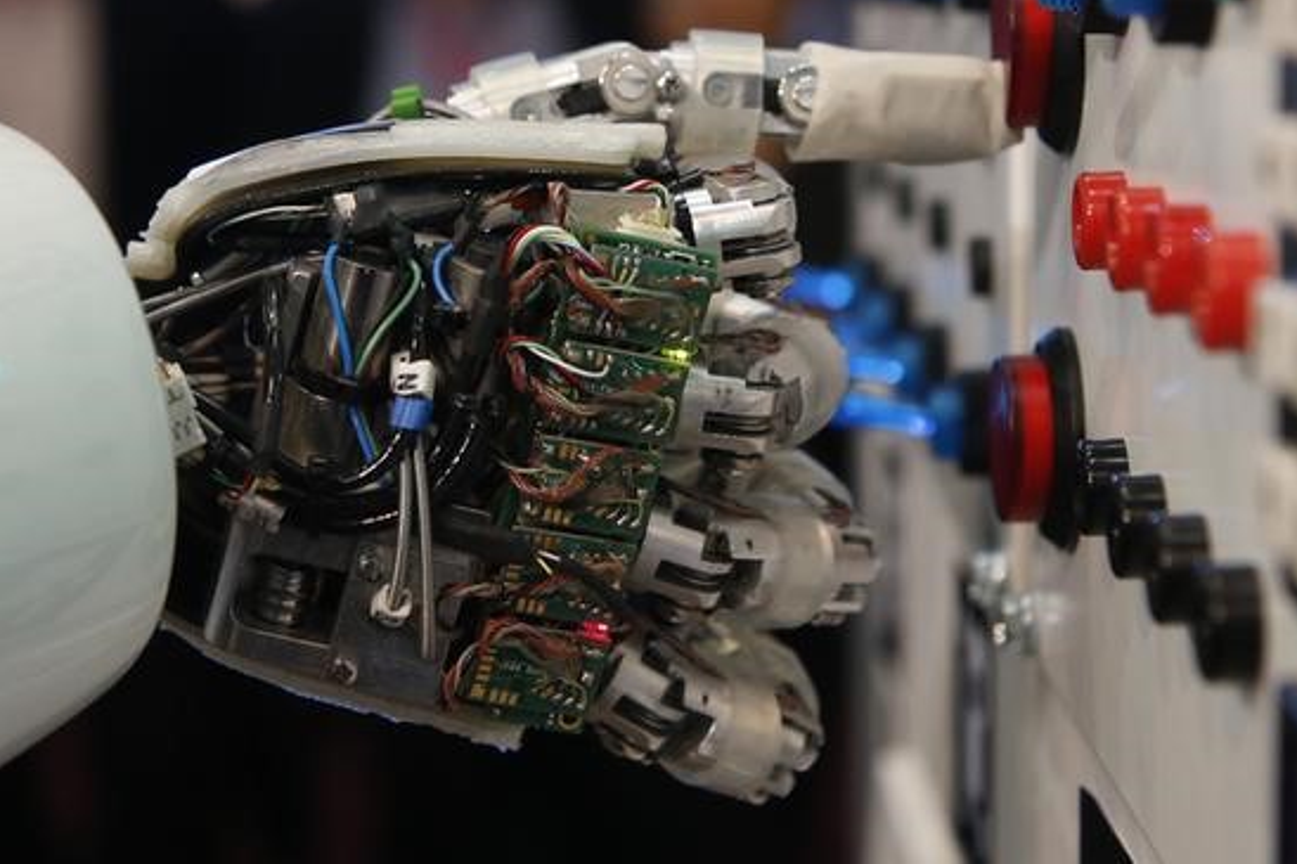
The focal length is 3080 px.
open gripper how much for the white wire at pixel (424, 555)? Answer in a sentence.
To grasp the white wire at pixel (424, 555), the gripper must open about 0.2 centimeters.
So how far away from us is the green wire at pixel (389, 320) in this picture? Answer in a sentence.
Relative to the camera, the green wire at pixel (389, 320) sits at a depth of 57.4 centimeters.
